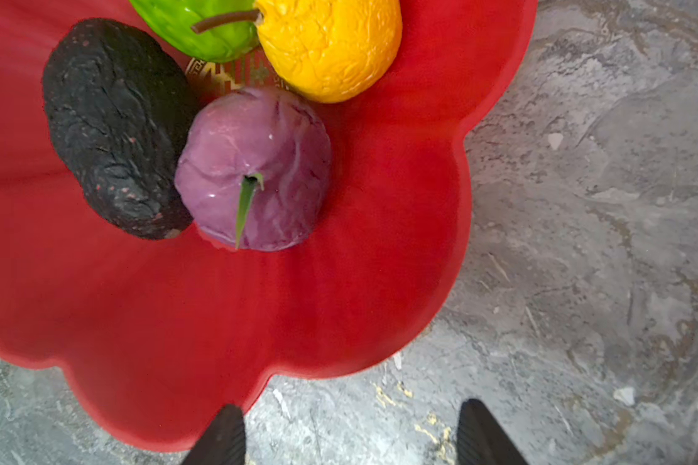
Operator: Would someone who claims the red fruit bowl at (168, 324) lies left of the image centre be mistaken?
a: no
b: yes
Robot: a
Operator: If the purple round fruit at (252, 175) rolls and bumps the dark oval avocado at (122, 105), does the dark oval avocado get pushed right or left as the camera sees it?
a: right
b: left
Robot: b
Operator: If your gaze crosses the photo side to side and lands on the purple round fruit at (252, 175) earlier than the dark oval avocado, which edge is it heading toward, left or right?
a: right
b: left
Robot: b
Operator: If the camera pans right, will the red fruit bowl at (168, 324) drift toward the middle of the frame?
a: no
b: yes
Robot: a
